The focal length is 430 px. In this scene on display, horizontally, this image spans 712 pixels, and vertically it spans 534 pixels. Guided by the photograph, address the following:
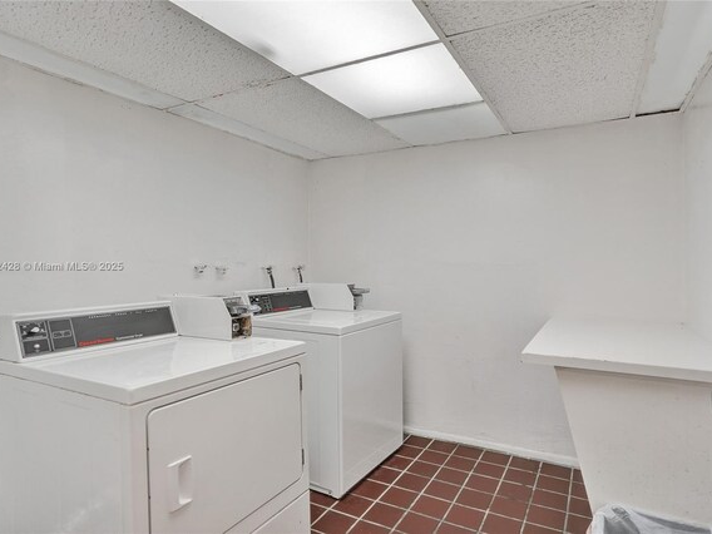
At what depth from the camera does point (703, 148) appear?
1958 mm

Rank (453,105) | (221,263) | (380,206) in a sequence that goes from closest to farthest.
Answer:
(453,105)
(221,263)
(380,206)

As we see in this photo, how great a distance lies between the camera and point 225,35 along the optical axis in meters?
1.62

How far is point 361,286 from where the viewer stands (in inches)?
133

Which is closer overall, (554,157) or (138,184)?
(138,184)

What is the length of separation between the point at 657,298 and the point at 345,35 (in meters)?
2.18

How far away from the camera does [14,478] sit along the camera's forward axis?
1510mm

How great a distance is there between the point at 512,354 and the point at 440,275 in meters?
0.70

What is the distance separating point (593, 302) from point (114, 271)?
2.64 meters

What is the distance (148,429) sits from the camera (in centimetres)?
125

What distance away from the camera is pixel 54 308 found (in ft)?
6.29

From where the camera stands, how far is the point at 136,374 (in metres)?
1.36

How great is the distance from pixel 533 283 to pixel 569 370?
1.22m

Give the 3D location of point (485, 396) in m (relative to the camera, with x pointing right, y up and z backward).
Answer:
(0.87, -0.87, -2.90)

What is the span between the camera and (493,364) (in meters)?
2.87

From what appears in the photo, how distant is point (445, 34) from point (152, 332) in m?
1.71

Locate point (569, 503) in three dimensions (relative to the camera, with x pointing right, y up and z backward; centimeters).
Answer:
(111, -122, -222)

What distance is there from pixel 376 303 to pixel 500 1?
225 centimetres

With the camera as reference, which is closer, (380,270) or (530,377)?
(530,377)

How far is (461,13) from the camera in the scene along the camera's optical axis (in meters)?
1.42

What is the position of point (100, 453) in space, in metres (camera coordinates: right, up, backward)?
(-0.73, -0.53, -1.26)

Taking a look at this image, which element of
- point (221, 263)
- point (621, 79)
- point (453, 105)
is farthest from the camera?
point (221, 263)

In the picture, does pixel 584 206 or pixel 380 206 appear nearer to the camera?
pixel 584 206
